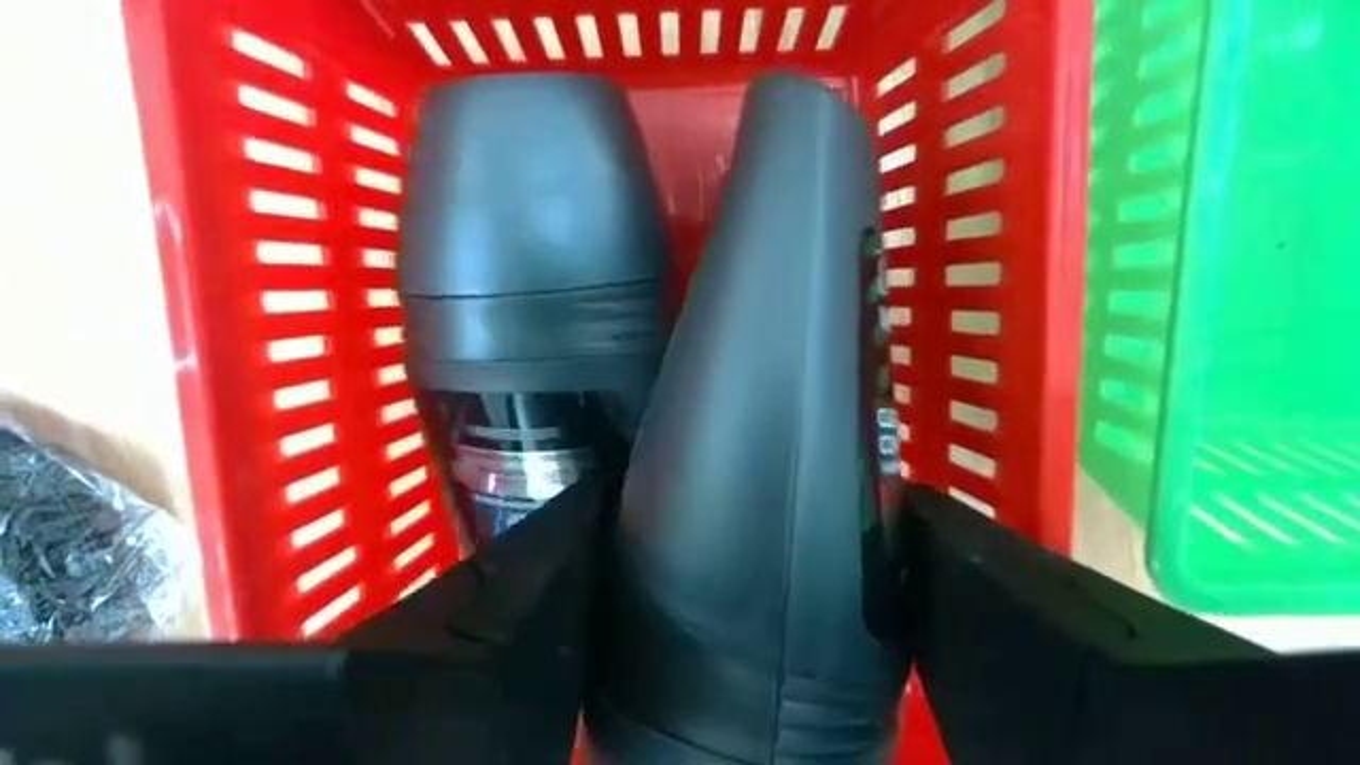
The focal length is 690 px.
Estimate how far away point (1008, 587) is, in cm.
7.0
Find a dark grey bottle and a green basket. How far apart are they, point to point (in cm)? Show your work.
Dark grey bottle: at (536, 262), depth ≈ 9.4 cm
Green basket: at (1271, 394), depth ≈ 14.3 cm
Difference in the image plane ≈ 14.5 cm
Depth difference = 14.3 - 9.4 = 4.9 cm
Distance = sqrt(difference in the image plane^2 + depth difference^2) = sqrt(14.5^2 + 4.9^2) = 15.3 cm
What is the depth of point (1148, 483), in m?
0.092
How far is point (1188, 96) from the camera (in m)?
0.085
